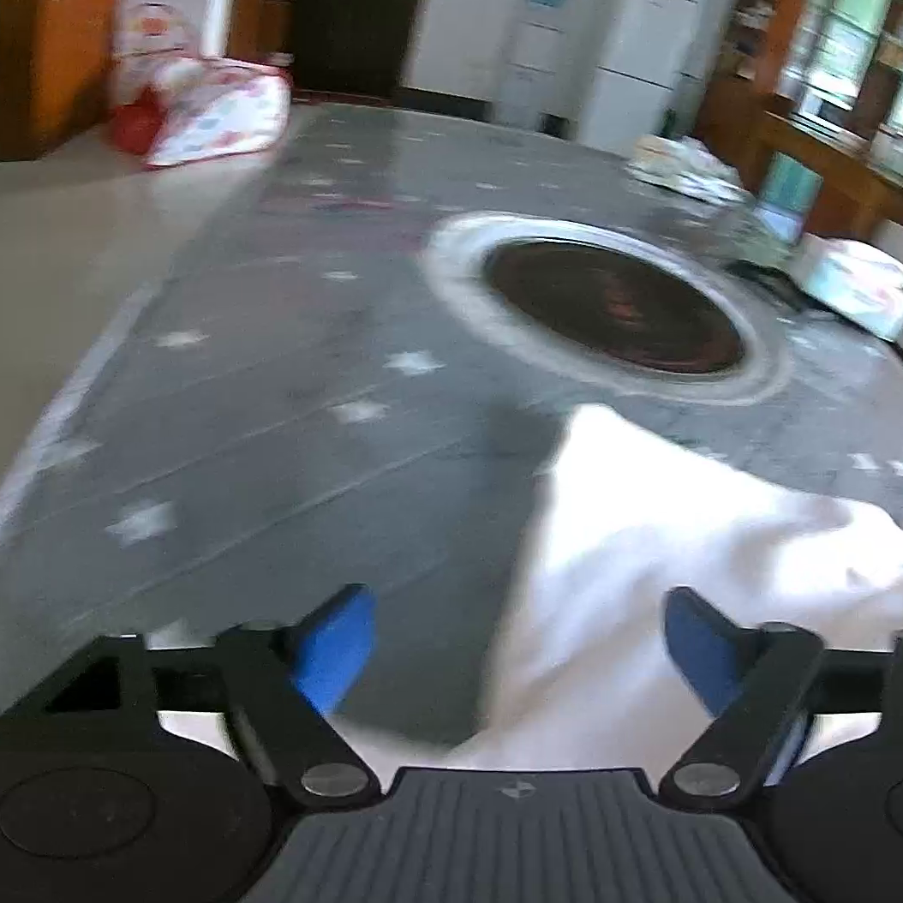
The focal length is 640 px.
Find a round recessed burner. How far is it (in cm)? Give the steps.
Location: (604, 298)
Edge pixels: (489, 255), (746, 353)
Apparent span = sqrt((746 - 489)^2 + (353 - 255)^2) = 275 px
Real span: about 23.1 cm
Depth = focal length * real span / apparent span = 640 * 23.1 / 275 = 53.8 cm
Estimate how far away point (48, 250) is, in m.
1.582
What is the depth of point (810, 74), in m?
3.267
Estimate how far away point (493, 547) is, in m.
0.275
